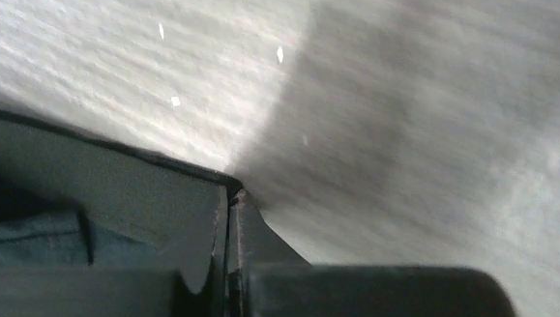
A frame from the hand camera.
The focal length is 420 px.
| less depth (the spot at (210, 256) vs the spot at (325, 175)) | spot at (210, 256) |
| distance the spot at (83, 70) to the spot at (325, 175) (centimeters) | 10 |
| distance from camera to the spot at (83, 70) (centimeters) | 15 |
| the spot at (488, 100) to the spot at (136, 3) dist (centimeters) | 11 |
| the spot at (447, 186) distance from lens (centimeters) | 13 |
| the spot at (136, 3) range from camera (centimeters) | 14 |
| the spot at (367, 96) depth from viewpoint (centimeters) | 13 |
